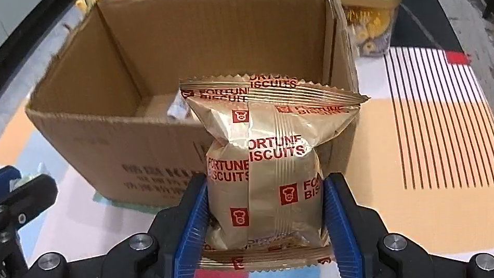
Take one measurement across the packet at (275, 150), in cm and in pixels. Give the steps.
Physical size ≈ 5.9 cm
Edges: (273, 76), (278, 246)
Apparent size = sqrt((278 - 273)^2 + (246 - 76)^2) = 170 px
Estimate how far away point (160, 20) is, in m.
0.297
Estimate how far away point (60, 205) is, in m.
0.296
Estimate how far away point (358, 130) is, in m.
0.341
